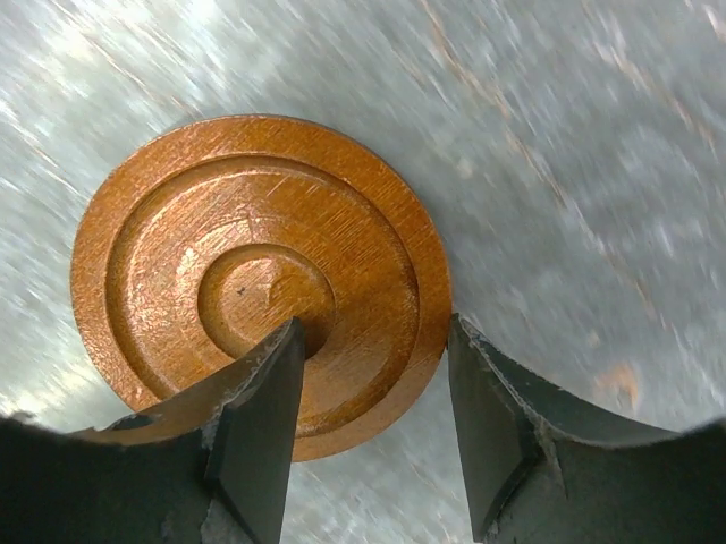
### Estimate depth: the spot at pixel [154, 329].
The distance from the camera to the spot at pixel [154, 329] is 15.2 cm.

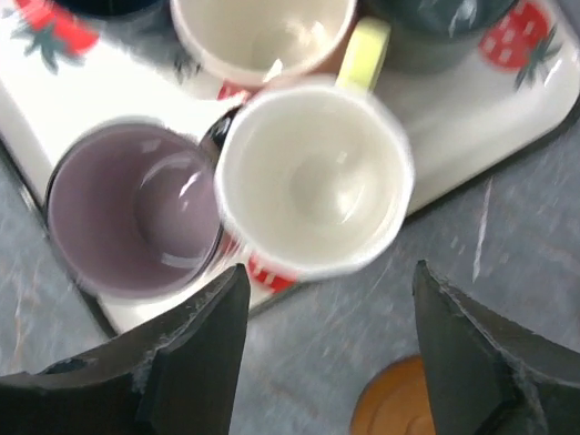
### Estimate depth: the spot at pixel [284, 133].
The distance from the camera to the spot at pixel [284, 133] is 21.8 cm.

